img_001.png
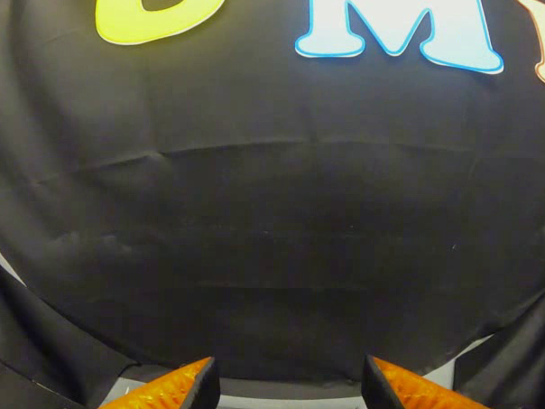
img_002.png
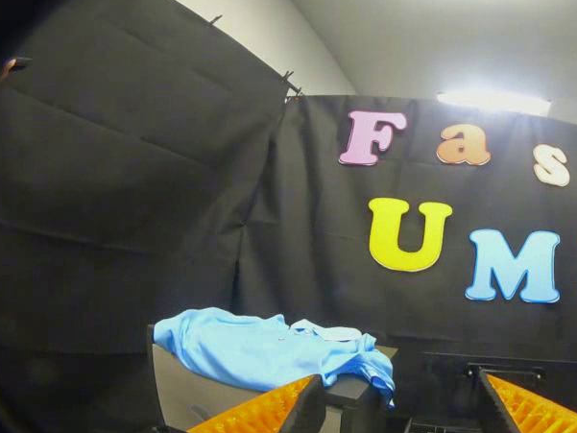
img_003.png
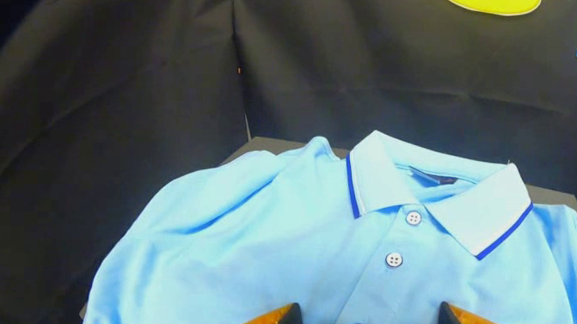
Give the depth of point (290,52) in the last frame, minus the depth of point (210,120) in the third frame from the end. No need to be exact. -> 5 inches
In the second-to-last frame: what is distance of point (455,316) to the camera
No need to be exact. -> about 36 inches
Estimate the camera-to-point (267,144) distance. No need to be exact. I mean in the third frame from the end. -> about 20 inches
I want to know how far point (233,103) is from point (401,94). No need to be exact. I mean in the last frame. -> about 16 inches
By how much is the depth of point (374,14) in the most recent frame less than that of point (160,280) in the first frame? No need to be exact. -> 4 inches
